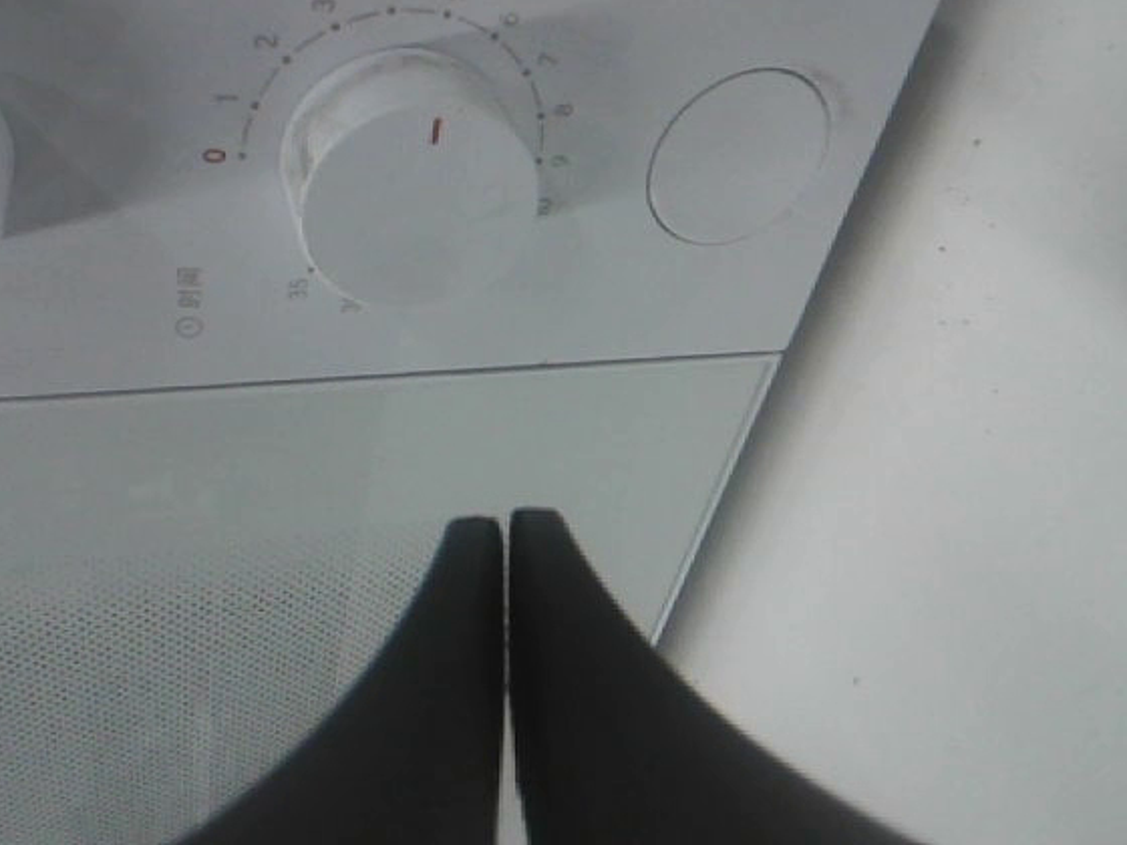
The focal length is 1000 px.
- If things can only be pushed rightward in the camera's view, which of the round button seen at column 739, row 153 or the timer knob should be pushed to widen the gap between them?
[A] the round button [B] the timer knob
- [A]
- Listing them right to left as the camera sees them, which should I name first, the timer knob or the round button seen at column 739, row 153?
[A] the round button [B] the timer knob
- [A]
